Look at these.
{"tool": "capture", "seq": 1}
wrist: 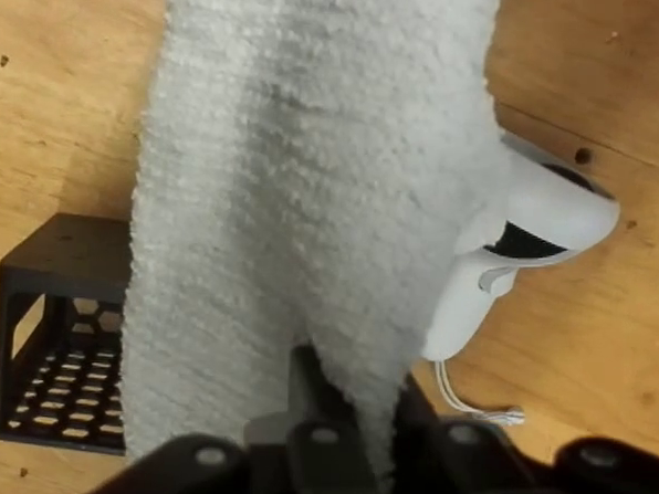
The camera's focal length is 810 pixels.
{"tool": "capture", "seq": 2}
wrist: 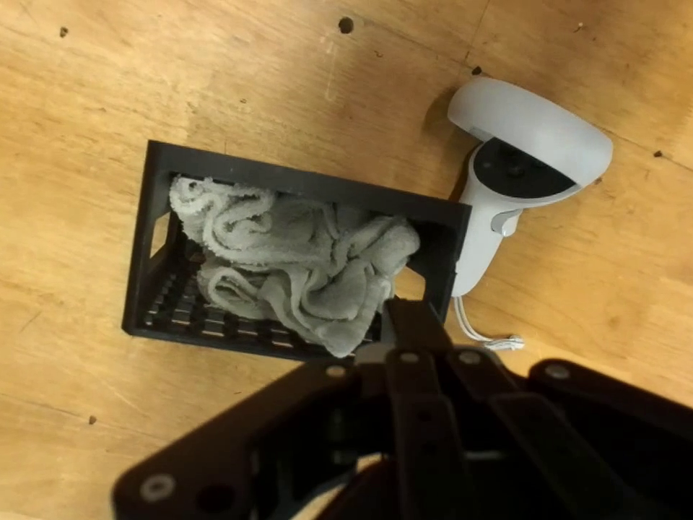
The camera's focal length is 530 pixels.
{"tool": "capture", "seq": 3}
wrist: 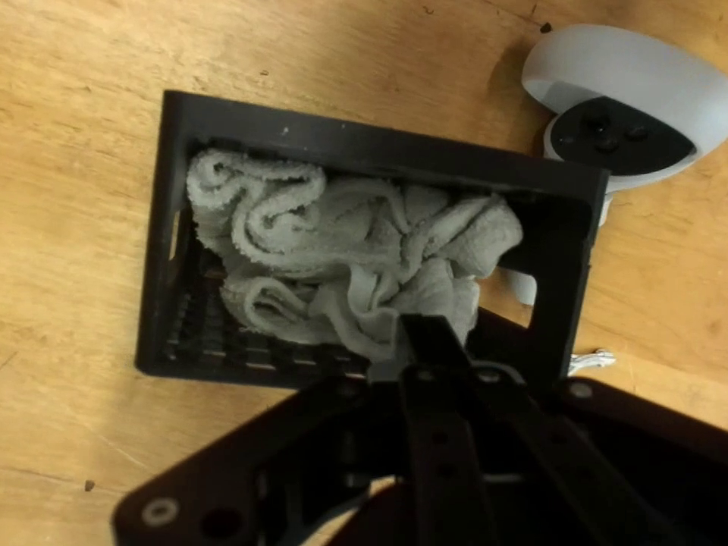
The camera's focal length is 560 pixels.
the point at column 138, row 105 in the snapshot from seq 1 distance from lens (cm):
43.4
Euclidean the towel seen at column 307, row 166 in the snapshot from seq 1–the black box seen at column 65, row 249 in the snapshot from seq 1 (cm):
22.5
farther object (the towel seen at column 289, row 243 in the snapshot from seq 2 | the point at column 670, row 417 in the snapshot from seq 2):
towel seen at column 289, row 243 in the snapshot from seq 2
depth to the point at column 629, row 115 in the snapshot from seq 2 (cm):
37.7
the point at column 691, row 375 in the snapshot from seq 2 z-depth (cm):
42.6
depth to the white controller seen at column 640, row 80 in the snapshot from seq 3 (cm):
22.7
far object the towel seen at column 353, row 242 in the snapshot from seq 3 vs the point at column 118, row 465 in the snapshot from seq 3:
point at column 118, row 465 in the snapshot from seq 3
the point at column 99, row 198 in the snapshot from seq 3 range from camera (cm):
26.1
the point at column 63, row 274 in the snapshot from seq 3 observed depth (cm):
26.2
